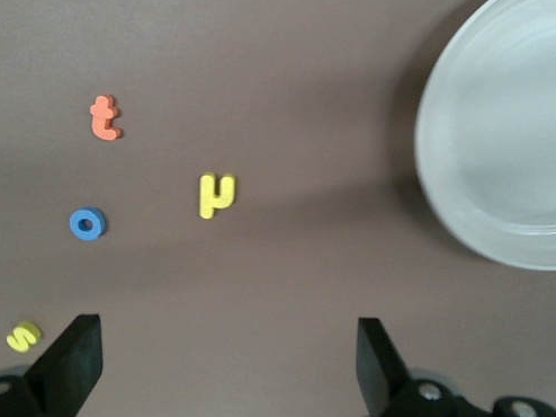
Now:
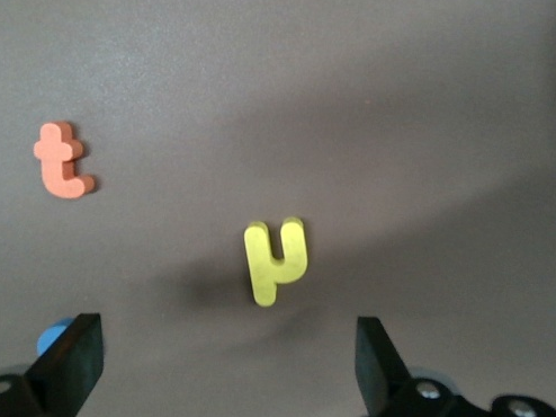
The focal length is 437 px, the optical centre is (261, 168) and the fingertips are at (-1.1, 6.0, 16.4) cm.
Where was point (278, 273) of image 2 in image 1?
[215, 202]
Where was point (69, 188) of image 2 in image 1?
[106, 134]
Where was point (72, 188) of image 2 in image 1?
[108, 134]
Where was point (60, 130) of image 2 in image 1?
[107, 100]
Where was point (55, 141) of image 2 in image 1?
[103, 106]
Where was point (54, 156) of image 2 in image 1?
[101, 114]
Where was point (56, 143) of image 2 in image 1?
[104, 107]
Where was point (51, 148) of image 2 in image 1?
[100, 110]
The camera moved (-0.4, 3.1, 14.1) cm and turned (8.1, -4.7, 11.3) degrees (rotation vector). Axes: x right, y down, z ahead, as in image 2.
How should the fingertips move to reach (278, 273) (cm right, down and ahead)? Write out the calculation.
Match in image 1: (215, 202)
Lens distortion: small, but there's too little parallax to triangulate reliably
Estimated depth ≈ 17.4 cm
Right of the camera = (x − centre x) × depth / focal length = (278 − 261) × 17.4 / 437 = 0.7 cm
Down from the camera = (y − centre y) × depth / focal length = (273 − 168) × 17.4 / 437 = 4.2 cm
From the fingertips = (right, down, depth) − fingertips = (0.7, 4.2, 17.4) − (-1.1, 6.0, 16.4) = (1.8, -1.8, 1.0) cm
Is that point where the fingertips would close? maybe
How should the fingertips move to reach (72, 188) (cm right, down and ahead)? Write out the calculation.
Match in image 1: (108, 134)
Lens distortion: small
Corrected for the turn = (108, 134) rotated by (-8.1, 4.7, -11.3) degrees = (149, 222)
Disparity in x = 149 − 72 = 77 px
Pixels from centre = 149 − 261 = -112 px
Depth = (focal length × move right − pixels from centre × move ahead) / disparity = (437 × (-0.4) − (-112) × 14.1) / 77 = (-174.8 − (-1579.2)) / 77 = 1404.4 / 77 = 18.2 cm
Right of the camera = (x − centre x) × depth / focal length = (72 − 261) × 18.2 / 437 = -7.9 cm
Down from the camera = (y − centre y) × depth / focal length = (188 − 168) × 18.2 / 437 = 0.8 cm
From the fingertips = (right, down, depth) − fingertips = (-7.9, 0.8, 18.2) − (-1.1, 6.0, 16.4) = (-6.8, -5.2, 1.8) cm
Is that point where the fingertips would close? no
